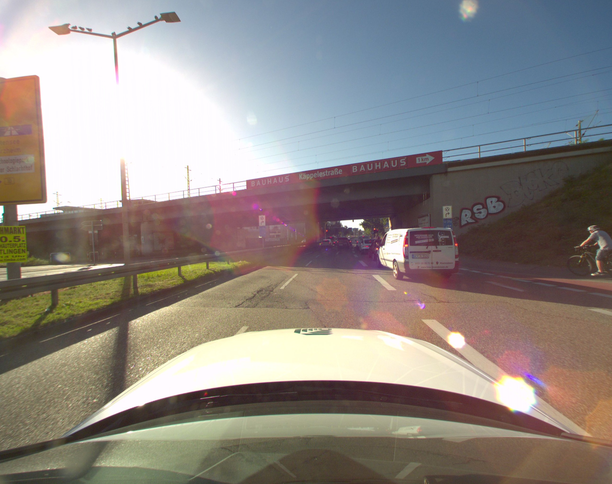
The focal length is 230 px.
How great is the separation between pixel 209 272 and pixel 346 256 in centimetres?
1068

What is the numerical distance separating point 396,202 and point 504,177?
1010cm

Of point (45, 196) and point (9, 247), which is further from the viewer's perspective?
point (9, 247)

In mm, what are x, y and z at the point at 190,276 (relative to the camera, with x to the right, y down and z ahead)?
(-3991, 1184, 8033)

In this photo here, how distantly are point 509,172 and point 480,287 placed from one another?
585 inches

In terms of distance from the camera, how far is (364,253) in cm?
2139

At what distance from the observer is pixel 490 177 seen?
16.4 meters

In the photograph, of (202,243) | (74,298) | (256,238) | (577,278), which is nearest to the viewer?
(74,298)

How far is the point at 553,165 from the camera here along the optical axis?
1512 cm

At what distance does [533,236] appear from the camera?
11.2m

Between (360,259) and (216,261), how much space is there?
905 centimetres

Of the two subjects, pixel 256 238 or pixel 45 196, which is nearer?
pixel 45 196

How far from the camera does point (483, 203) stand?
656 inches

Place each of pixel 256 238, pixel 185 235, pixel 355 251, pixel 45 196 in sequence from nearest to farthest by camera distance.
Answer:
pixel 45 196
pixel 355 251
pixel 185 235
pixel 256 238

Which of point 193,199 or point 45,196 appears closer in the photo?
point 45,196

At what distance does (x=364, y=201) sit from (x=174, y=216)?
24.6 meters

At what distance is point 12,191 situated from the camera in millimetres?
5764

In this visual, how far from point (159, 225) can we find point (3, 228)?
4293cm

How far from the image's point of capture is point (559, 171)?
49.2ft

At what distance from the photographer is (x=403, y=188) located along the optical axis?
20354 millimetres

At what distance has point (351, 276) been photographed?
8.62m

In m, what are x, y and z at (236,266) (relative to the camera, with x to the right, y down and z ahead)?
(-3.48, 1.19, 11.47)

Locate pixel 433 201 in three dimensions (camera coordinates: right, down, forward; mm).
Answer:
(10052, -3157, 17941)
